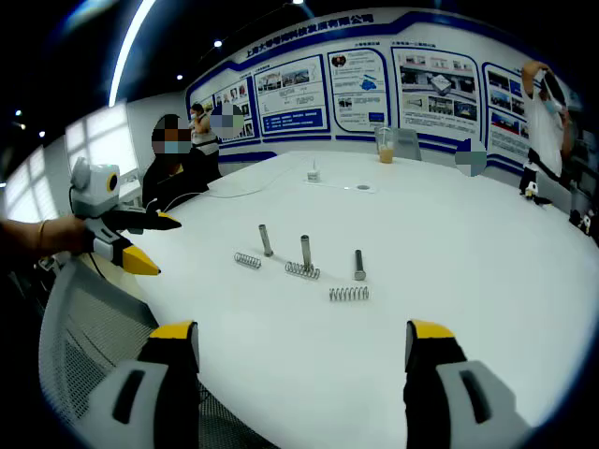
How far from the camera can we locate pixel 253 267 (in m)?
0.316

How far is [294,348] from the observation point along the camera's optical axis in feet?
0.623

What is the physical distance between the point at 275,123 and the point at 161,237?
2689 millimetres

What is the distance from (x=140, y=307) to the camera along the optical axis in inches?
9.33

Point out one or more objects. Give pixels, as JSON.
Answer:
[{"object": "person", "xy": [179, 155]}]

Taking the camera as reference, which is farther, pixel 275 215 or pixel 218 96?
pixel 218 96

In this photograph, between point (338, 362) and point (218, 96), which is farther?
point (218, 96)

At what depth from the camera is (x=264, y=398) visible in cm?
13.9

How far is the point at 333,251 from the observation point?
33.2 cm

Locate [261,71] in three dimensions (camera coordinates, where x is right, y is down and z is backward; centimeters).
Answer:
(-61.6, -239.0, -217.7)

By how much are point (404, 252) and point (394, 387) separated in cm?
22.7

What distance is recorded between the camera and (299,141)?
2565 mm

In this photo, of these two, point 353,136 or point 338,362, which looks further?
point 353,136

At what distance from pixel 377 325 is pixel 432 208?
1.253 feet

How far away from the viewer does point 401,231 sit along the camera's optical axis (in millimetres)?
357

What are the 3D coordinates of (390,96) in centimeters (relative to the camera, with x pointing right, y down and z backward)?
(94.4, -144.7, -159.7)

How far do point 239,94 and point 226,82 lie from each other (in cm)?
44.6

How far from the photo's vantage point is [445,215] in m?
0.393
